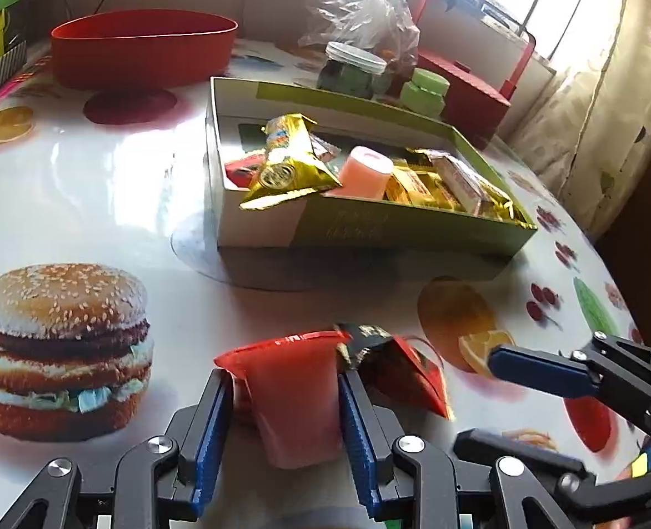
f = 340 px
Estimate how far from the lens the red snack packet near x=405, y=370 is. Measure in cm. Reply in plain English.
Around 13.2 cm.
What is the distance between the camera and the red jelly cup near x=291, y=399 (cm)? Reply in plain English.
Estimated at 10.1 cm.
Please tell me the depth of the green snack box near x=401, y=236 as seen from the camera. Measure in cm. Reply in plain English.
Looks like 20.1 cm.
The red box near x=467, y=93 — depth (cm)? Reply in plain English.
That's 44.9 cm.
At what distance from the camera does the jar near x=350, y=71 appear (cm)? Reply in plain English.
Roughly 34.0 cm from the viewpoint.
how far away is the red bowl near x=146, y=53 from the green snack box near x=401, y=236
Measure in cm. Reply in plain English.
I'd say 26.2 cm.
